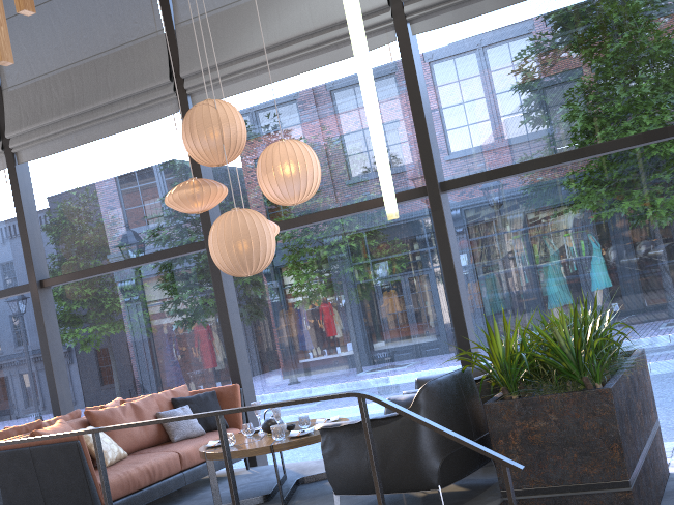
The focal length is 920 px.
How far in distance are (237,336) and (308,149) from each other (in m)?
2.18

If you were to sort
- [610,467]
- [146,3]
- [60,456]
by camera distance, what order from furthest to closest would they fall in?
[146,3] > [60,456] > [610,467]

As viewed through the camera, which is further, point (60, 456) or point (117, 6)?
point (117, 6)

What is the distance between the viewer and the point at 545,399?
5092mm

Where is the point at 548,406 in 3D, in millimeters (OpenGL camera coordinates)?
(1157, -846, -5087)

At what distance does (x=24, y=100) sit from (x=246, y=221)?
12.3 ft

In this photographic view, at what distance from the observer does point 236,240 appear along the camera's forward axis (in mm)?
6181

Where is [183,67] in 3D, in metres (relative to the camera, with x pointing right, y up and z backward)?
(-1.34, 1.61, -8.04)

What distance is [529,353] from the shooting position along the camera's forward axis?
5154 millimetres

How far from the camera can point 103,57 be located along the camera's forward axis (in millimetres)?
8436

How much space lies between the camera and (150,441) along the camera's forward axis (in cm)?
727

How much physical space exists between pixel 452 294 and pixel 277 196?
5.35 feet

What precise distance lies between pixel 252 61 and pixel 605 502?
4616 millimetres

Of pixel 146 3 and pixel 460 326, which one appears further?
pixel 146 3

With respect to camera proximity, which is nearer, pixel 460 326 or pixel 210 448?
pixel 210 448

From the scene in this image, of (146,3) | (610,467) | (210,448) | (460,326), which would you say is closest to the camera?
(610,467)

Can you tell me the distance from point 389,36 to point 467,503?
3808 millimetres

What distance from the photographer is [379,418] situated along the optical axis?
16.8 ft

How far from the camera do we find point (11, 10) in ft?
29.1

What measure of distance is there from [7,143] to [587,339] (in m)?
6.11

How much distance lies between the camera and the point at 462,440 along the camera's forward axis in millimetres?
3871

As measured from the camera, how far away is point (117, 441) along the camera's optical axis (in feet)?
23.0

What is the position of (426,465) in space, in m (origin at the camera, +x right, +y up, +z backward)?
(0.48, -1.16, -5.00)
